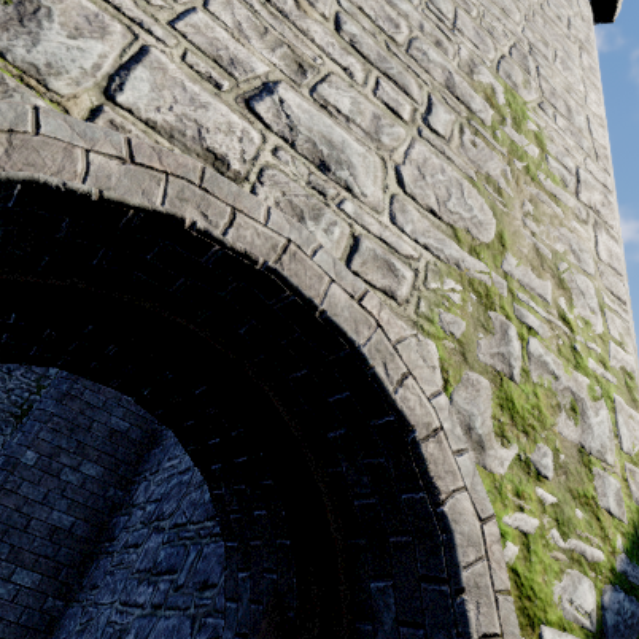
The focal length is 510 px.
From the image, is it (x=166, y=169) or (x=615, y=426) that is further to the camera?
(x=615, y=426)

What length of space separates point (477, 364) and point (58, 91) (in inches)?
91.2

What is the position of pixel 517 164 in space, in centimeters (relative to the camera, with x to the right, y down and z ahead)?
(163, -128, 389)

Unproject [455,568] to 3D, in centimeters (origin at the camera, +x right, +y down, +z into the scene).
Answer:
(55, 96, 212)

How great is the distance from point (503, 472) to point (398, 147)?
1.94 m

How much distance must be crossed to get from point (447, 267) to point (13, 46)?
2259 millimetres

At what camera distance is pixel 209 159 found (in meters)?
2.20

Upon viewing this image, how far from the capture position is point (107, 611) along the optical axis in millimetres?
6519

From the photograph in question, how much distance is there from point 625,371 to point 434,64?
9.07 feet

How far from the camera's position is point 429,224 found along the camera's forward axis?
116 inches

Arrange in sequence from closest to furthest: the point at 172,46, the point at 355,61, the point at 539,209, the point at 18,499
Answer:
the point at 172,46 → the point at 355,61 → the point at 539,209 → the point at 18,499

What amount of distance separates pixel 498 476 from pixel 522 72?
4.07 m

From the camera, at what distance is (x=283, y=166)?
2.44m

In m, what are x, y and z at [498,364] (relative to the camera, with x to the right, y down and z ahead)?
(1.03, 0.24, 2.86)

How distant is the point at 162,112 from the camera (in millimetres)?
2149

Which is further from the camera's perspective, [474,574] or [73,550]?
[73,550]

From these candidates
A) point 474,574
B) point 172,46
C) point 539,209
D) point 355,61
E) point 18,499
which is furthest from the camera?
point 18,499

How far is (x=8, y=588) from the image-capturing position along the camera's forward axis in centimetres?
791

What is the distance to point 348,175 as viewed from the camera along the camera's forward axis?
2685 millimetres

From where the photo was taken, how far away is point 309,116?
105 inches

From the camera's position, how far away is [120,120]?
6.65 ft

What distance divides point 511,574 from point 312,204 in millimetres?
1933

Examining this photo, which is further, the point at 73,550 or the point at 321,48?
the point at 73,550
